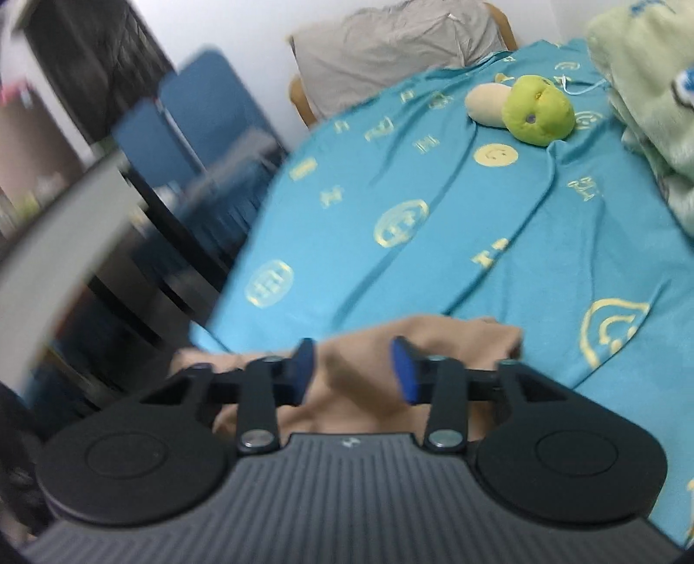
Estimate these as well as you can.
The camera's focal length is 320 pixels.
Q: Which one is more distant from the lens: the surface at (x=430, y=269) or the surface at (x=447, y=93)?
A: The surface at (x=447, y=93).
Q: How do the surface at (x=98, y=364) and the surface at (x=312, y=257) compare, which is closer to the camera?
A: The surface at (x=312, y=257).
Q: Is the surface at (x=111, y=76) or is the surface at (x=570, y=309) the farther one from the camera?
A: The surface at (x=111, y=76).
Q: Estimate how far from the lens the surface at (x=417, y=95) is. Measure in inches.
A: Around 29.0 inches.
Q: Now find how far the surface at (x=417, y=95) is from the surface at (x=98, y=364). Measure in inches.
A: Around 70.3 inches.
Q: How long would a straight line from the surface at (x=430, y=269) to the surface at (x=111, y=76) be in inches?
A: Around 76.2 inches.
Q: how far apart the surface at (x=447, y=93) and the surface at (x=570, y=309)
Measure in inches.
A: Around 26.1 inches.
